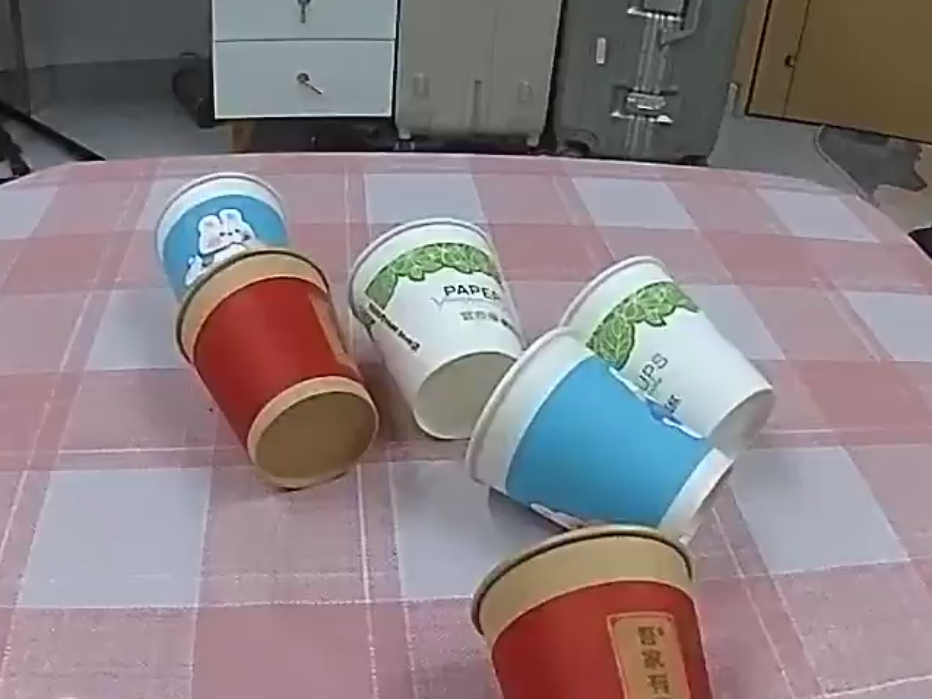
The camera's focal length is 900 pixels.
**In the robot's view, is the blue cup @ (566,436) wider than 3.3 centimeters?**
yes

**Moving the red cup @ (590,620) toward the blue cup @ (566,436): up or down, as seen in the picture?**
up

